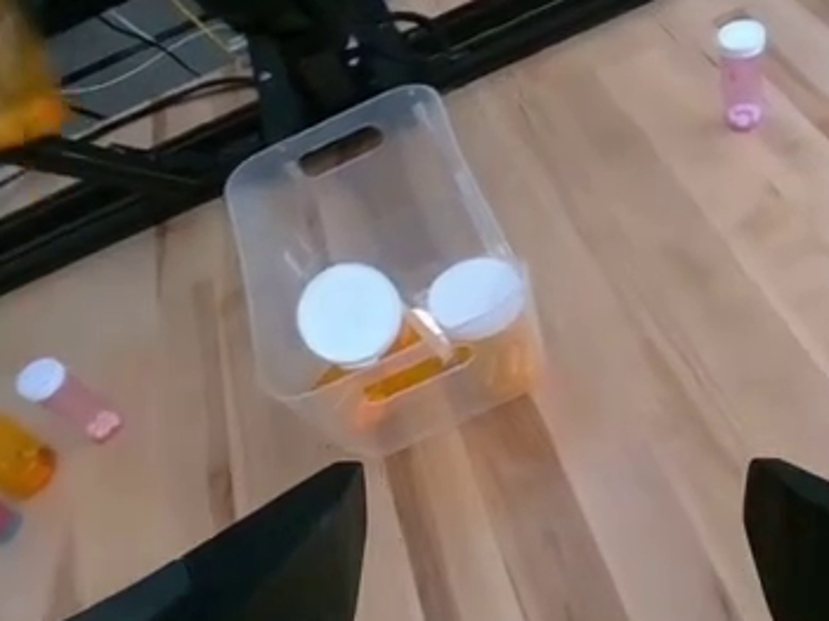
If each half of the frame held a separate inventory, which half's inventory, right or left, would be missing the small pink bottle located at (742, 36)?
Left.

Pushing the white cap located at (348, 301) in a straight line until it touches the small pink bottle located at (742, 36): which way does the white cap located at (348, 301) travel in the camera's view, right or left?
Right.

